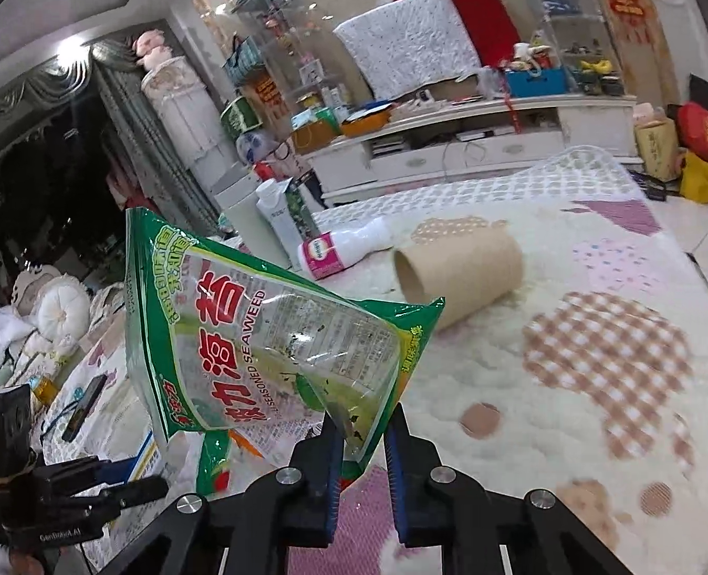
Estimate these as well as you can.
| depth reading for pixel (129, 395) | 15.2 inches |
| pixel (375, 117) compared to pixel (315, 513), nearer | Pixel (315, 513) |
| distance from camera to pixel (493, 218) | 14.3 inches |
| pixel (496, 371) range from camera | 7.9 inches |
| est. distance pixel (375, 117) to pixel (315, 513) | 72.5 inches |
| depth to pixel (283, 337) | 3.8 inches |
